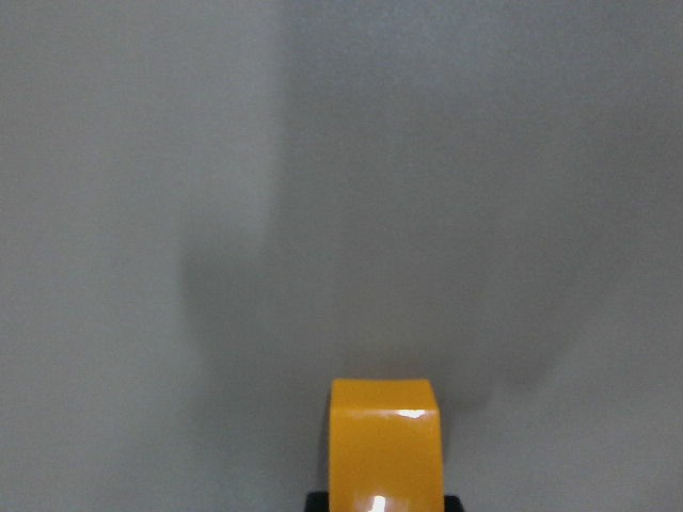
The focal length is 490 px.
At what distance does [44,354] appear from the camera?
0.611 ft

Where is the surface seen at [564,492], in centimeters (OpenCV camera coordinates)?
(8.3, 8.9, 18.4)

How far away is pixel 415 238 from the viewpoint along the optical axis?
17.0 centimetres

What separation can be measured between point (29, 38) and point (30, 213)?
6.0 cm

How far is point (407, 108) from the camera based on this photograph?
16.3 cm

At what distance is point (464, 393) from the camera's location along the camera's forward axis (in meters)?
0.180

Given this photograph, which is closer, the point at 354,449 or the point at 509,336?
the point at 354,449

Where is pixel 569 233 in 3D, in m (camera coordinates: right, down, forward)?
(0.077, -0.007, 0.167)

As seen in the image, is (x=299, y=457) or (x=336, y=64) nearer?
(x=336, y=64)

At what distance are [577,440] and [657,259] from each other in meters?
0.071

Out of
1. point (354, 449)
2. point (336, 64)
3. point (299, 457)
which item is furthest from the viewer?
point (299, 457)

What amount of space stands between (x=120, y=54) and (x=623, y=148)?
0.169 metres

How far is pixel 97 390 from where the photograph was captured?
188mm

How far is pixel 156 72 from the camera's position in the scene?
16.5cm

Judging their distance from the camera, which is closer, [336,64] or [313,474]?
[336,64]

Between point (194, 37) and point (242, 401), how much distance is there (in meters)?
0.129

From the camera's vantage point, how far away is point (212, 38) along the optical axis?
0.531 ft

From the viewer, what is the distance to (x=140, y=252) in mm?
177

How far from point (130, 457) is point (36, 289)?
0.073 metres

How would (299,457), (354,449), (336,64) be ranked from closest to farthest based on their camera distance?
1. (354,449)
2. (336,64)
3. (299,457)

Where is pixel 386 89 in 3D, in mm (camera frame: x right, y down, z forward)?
(14, -54, 162)

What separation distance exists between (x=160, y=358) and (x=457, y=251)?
4.54 inches

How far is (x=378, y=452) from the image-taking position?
0.140 meters
